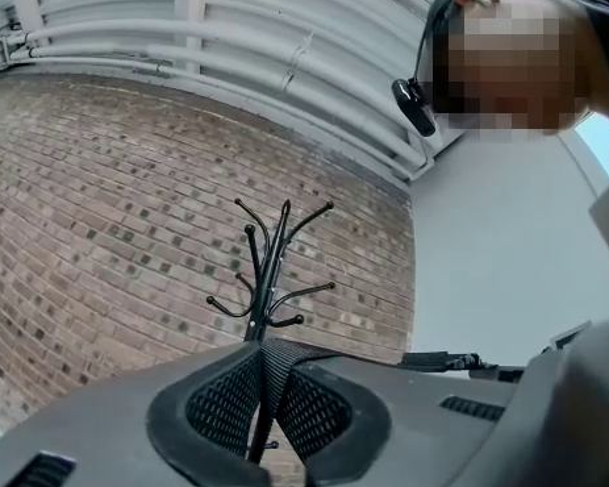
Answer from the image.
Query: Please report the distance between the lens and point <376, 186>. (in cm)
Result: About 138.0 cm.
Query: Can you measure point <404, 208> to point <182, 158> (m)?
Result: Just about 1.474 m.
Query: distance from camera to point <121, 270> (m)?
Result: The depth is 0.537 m.
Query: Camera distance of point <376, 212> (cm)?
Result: I'd say 126.5 cm.
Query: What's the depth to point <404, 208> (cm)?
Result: Approximately 143.8 cm.
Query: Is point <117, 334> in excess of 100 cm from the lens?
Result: No
